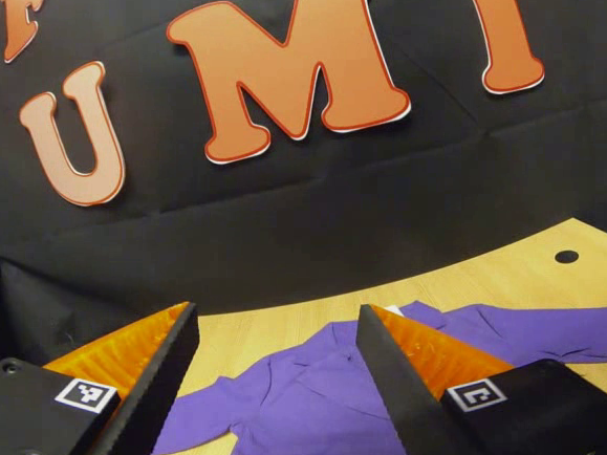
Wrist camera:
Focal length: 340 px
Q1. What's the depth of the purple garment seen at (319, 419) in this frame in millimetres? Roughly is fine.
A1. 394 mm from the camera.

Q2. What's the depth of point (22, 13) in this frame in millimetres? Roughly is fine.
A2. 429 mm from the camera.

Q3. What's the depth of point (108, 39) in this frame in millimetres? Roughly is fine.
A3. 481 mm from the camera.

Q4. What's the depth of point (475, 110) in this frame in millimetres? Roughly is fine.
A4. 498 mm from the camera.

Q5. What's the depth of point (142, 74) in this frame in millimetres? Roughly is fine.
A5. 514 mm from the camera.

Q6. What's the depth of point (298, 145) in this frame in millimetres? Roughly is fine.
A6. 574 mm from the camera.

